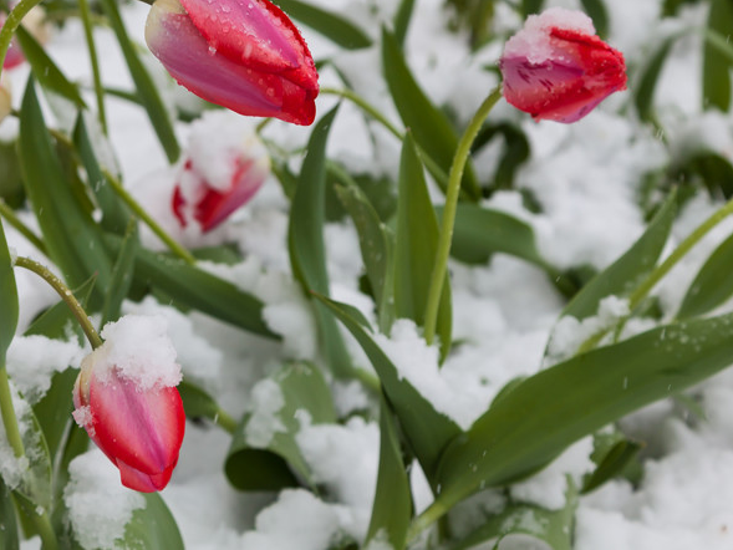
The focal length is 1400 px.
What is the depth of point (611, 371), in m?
0.53
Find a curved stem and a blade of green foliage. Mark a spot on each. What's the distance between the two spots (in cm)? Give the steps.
Curved stem: pixel (451, 215), depth ~ 53.5 cm
Blade of green foliage: pixel (606, 390), depth ~ 53.3 cm
Difference in the image plane ~ 8.8 cm
Depth difference = 53.5 - 53.3 = 0.2 cm
Total distance = sqrt(difference in the image plane**2 + depth difference**2) = sqrt(8.8**2 + 0.2**2) = 8.8 cm
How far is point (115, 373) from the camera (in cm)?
44.3
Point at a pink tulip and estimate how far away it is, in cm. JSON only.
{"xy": [232, 46], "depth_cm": 42.8}
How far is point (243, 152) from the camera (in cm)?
67.3
